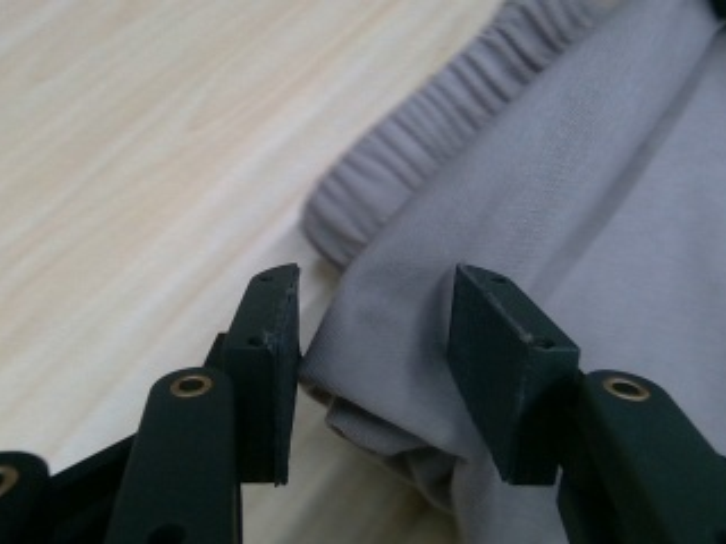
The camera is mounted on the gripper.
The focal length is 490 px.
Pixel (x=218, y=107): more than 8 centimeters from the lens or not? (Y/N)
Y

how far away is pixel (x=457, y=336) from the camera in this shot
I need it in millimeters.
around 96 millimeters

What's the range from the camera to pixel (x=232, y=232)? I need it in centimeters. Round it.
around 16 centimeters

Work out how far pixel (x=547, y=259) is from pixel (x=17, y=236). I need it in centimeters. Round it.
around 16 centimeters

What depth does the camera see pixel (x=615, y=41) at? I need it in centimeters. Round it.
around 12 centimeters

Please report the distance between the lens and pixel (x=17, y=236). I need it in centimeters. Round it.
around 15 centimeters

